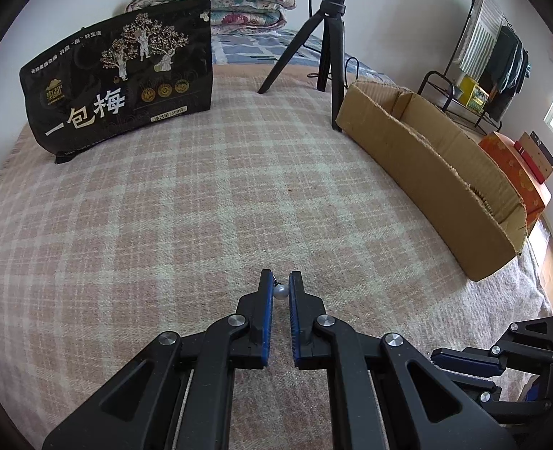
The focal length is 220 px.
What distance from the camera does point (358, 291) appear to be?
0.460 ft

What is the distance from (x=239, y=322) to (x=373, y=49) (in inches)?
77.84

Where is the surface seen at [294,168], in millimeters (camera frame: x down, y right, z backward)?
(-51, 16, -198)

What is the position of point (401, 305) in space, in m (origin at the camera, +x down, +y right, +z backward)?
(0.060, 0.091, -0.136)

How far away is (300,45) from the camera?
0.23 metres

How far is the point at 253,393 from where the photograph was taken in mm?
97

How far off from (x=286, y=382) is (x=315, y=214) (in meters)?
0.12

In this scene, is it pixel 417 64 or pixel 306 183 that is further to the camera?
pixel 417 64

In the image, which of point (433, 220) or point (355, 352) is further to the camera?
point (433, 220)

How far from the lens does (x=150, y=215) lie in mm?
150

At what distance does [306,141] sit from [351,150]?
2.03 inches

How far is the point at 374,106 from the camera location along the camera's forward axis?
183mm

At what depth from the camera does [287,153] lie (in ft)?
0.69

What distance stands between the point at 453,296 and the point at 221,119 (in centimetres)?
30.1

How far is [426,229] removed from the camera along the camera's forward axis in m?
0.18

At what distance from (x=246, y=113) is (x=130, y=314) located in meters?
0.24

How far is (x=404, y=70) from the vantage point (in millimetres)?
1377

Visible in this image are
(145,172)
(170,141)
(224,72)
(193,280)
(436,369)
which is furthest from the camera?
(224,72)

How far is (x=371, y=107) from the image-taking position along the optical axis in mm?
187

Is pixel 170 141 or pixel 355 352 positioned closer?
pixel 355 352

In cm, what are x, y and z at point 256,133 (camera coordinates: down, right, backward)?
(-9.7, -2.1, -22.2)

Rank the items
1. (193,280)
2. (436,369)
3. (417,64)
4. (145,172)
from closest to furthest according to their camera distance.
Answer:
(436,369) → (193,280) → (145,172) → (417,64)

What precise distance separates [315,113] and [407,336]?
27.6 cm
